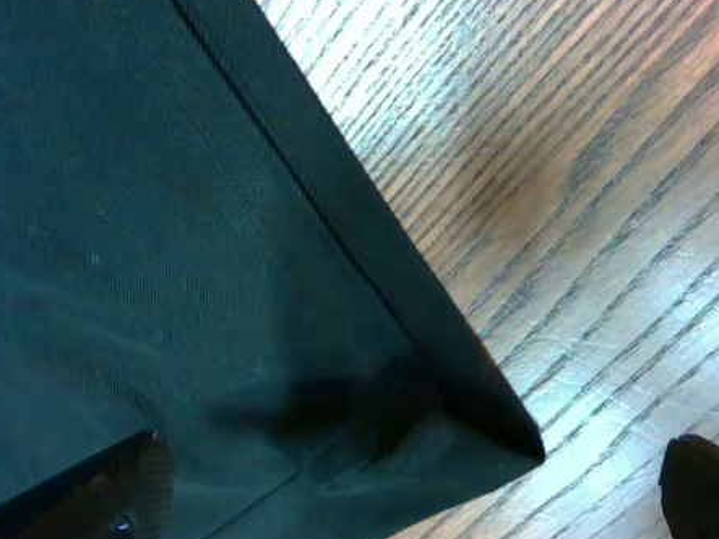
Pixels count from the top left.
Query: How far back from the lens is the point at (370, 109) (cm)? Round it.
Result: 13 centimetres.
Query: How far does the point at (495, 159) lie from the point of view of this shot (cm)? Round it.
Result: 13 centimetres.
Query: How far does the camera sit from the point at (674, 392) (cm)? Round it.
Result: 14 centimetres.
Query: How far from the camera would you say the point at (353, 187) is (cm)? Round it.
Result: 14 centimetres.
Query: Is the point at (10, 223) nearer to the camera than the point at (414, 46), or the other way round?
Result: The point at (414, 46).
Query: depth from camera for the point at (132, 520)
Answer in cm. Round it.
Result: 9 centimetres.
